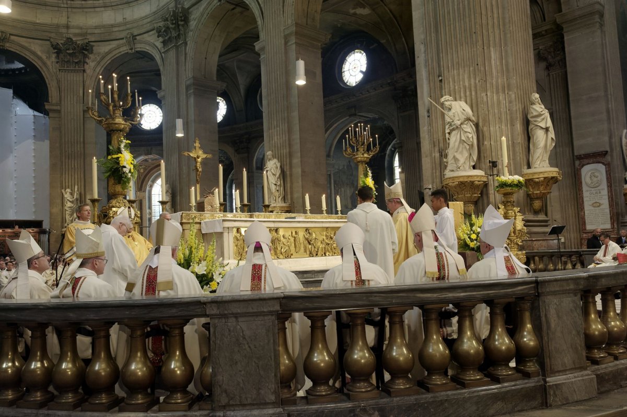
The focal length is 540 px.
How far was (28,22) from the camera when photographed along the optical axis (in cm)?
2277

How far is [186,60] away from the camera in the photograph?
21.6 meters

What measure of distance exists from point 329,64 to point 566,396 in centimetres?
2634

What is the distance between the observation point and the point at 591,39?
1466cm

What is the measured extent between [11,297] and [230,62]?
2713 cm

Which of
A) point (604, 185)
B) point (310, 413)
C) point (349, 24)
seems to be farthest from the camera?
point (349, 24)

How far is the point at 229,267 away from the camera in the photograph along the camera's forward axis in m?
8.45

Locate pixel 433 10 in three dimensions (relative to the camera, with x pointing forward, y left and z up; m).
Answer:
(11.18, -2.49, 4.12)

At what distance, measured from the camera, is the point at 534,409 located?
311 cm

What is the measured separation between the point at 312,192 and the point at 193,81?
25.4 feet

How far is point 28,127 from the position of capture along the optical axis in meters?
23.8

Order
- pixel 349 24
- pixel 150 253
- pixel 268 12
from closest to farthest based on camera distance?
pixel 150 253
pixel 268 12
pixel 349 24

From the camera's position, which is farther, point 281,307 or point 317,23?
point 317,23

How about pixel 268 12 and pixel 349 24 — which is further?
pixel 349 24

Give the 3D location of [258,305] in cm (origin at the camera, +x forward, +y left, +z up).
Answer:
(280, 28, -50)

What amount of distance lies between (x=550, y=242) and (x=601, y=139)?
19.4 feet

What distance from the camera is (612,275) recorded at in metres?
3.60

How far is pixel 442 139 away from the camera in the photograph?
427 inches

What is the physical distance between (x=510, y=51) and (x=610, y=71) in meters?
6.09

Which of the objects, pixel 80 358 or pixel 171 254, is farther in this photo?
pixel 171 254

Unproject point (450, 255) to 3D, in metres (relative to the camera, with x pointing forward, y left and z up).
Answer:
(4.46, -1.14, -0.39)

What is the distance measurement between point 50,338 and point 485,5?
9.78m

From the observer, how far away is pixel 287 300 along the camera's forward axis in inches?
113
